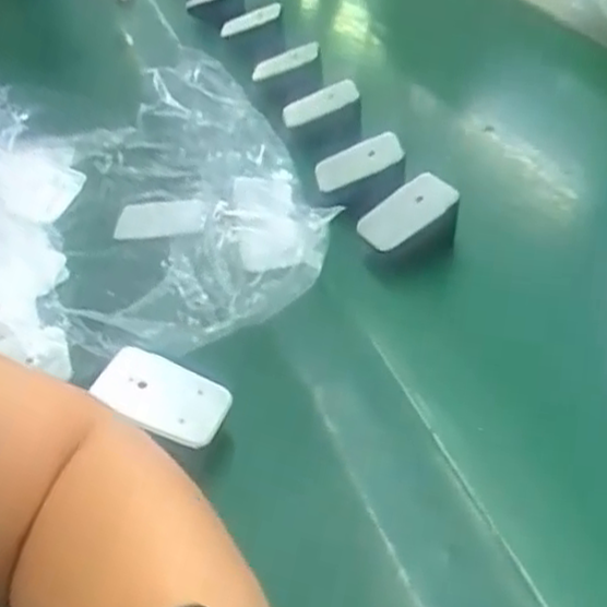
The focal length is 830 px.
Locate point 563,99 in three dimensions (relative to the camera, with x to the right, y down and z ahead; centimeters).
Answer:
(24.3, -19.0, 76.0)

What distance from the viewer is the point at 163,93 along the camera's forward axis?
612 mm

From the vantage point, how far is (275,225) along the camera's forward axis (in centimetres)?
54.7

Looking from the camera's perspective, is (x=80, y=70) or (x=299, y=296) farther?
(x=80, y=70)

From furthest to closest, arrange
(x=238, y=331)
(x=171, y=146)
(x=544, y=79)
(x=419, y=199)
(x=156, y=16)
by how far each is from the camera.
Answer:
(x=156, y=16)
(x=544, y=79)
(x=171, y=146)
(x=419, y=199)
(x=238, y=331)

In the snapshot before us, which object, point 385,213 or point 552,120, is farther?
point 552,120

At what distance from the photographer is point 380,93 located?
3.246 ft

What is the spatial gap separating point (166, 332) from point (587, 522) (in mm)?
516

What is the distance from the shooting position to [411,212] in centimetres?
55.8

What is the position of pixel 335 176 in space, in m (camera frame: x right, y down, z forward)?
(0.025, -0.101, 0.652)

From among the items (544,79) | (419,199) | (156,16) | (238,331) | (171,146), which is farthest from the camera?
(156,16)

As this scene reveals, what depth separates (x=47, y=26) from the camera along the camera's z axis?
3.206ft

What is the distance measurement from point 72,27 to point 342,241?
1.902 ft

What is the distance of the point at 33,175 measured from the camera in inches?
25.56

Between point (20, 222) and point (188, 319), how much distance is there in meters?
0.162

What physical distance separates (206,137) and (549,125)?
38.2 centimetres

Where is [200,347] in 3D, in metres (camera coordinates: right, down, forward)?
(-0.062, 0.026, 0.500)

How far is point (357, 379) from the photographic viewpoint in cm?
47.0

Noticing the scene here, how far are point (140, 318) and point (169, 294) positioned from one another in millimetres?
23

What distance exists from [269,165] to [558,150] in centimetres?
37.2

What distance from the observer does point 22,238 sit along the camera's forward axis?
56.2 cm

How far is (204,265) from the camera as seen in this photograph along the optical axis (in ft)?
1.716

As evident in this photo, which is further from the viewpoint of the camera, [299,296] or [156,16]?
[156,16]
